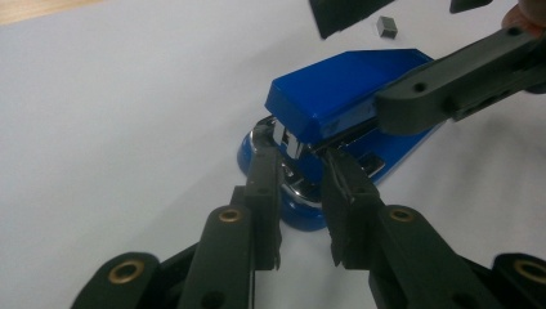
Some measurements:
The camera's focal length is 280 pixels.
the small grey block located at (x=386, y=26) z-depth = 24.0 centimeters
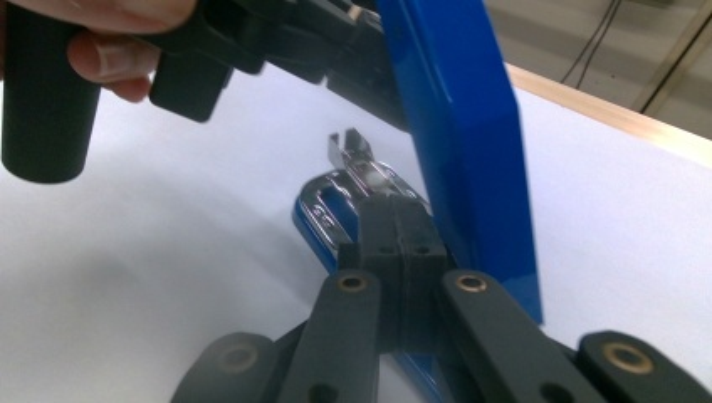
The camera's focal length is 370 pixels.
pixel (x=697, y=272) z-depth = 18.1 centimeters
